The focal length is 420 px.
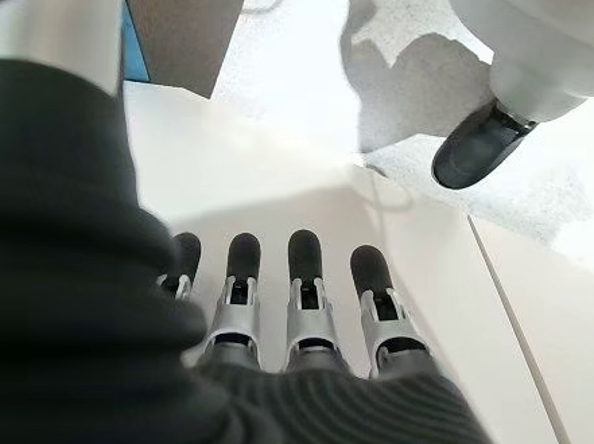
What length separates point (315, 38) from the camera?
0.54m

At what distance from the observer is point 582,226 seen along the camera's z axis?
21.25 inches

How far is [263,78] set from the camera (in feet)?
1.88

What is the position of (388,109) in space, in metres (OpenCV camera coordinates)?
(0.116, -0.144, 0.536)

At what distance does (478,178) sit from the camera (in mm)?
535

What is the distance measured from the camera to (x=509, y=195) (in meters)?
0.56

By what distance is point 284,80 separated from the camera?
565mm

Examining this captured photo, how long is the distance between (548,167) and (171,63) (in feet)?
1.71

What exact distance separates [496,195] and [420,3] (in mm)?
257

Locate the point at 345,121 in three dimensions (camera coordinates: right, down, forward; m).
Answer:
(0.064, -0.133, 0.552)

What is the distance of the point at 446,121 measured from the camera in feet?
1.71

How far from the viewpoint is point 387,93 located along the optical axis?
1.751ft

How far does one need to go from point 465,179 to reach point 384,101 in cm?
13.4

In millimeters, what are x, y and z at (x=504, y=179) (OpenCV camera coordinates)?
(257, -57, 562)

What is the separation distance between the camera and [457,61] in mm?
507

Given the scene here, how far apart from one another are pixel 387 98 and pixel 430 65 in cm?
6.2
